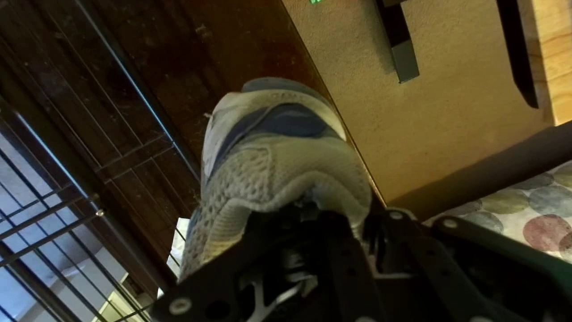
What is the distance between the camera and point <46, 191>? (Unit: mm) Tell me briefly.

It's 580 mm away.

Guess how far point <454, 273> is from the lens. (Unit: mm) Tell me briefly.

Its depth is about 88 mm.

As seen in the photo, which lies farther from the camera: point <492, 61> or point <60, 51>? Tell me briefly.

Point <492, 61> is further away.

